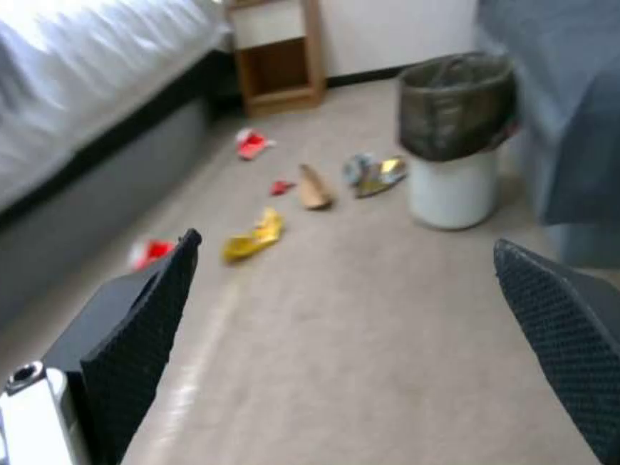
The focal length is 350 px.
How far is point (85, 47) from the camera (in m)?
0.961
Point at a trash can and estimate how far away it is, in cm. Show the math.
Location: (457, 98)
Endpoints: (400, 140), (502, 140)
Span in pixels = 502 - 400 = 102 px
Real span ≈ 22.1 cm
Distance = focal length × real span / span in pixels = 350 × 22.1 / 102 = 75.8 cm
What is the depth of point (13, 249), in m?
0.863
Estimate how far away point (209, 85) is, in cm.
161.3
